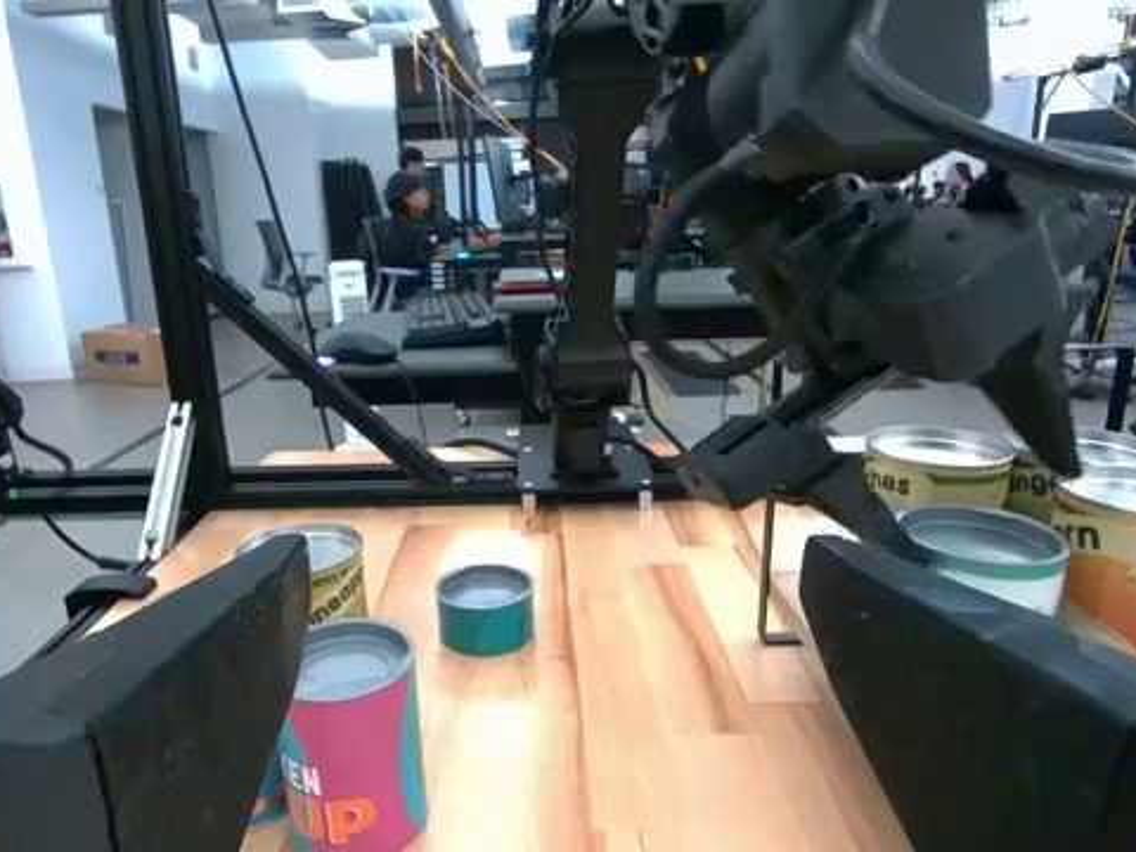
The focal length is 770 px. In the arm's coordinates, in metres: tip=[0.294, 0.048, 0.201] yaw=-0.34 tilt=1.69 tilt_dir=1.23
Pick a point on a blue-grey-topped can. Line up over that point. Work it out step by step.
Blue-grey-topped can: pixel (980, 545)
Going straight down, the gripper lands: below the picture
Offset right in the picture ≈ 0.192 m
Offset up in the picture ≈ 0.196 m
Picture right, in the arm's axes = (cos(yaw), sin(yaw)) = (cos(-0.34), sin(-0.34)) = (0.943, -0.333)
Picture up, in the arm's axes = (-sin(yaw), cos(yaw)) = (0.333, 0.943)
Move = offset right * picture right + offset up * picture up = 0.192 * (0.943, -0.333) + 0.196 * (0.333, 0.943) = (0.246, 0.121) m
Target = tip + move = (0.294, 0.048) + (0.246, 0.121) = (0.540, 0.169) m
Length of the move = sqrt(0.246^2 + 0.121^2) = 0.274 m
Lined up before moving (within 0.02 m)? 0.274 >= 0.02, so no
